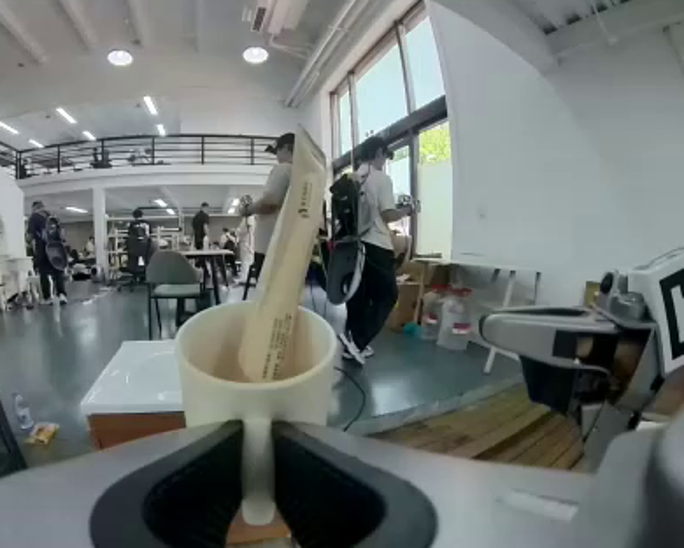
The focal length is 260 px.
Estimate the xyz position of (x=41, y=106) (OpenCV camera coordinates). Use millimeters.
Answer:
(-7362, -4916, 3430)

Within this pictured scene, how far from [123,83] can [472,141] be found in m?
7.790

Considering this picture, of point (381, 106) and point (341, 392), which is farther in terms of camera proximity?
point (381, 106)

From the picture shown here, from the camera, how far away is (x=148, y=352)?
0.704 m

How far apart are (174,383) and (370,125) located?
5402 millimetres

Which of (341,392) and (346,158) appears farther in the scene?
(346,158)

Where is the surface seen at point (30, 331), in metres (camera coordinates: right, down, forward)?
(-3.053, 0.543, 1.424)

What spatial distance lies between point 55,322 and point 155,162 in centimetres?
516.8

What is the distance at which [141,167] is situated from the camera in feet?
15.797

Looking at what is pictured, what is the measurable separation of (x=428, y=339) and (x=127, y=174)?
6.811m

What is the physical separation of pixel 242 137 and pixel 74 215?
5158 mm

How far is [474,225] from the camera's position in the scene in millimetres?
2812

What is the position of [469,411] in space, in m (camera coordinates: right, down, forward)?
(0.854, 0.842, 1.600)

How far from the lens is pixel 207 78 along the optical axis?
5.519 metres

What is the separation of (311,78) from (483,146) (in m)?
4.773

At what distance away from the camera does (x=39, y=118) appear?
12.315 ft

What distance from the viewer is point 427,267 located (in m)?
2.858

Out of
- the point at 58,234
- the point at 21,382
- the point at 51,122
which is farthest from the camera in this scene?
the point at 51,122

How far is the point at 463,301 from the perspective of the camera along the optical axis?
2.437 metres

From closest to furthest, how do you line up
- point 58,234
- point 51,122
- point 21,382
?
point 21,382, point 58,234, point 51,122

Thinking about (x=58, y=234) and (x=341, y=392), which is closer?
(x=341, y=392)

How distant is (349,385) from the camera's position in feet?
5.466

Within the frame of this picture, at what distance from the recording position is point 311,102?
639.9cm
